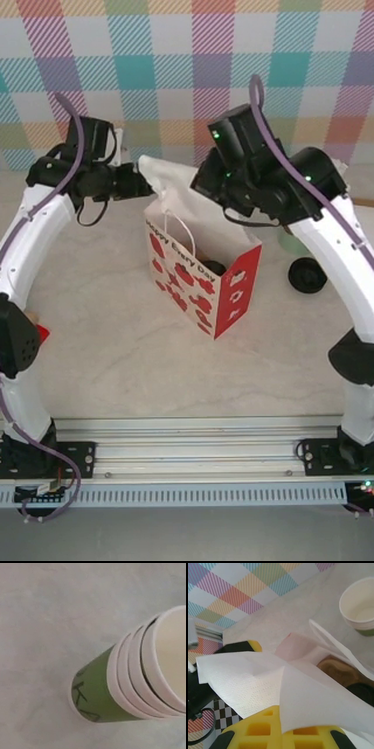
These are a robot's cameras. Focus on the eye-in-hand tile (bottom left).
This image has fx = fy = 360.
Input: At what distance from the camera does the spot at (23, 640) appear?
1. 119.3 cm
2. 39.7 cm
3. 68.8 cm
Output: 2.
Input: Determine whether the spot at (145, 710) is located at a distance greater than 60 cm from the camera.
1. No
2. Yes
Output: 1.
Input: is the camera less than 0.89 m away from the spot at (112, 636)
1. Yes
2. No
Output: 1.
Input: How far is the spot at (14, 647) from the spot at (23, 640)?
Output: 1.5 cm
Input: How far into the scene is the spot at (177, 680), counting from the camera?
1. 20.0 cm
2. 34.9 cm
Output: 2.
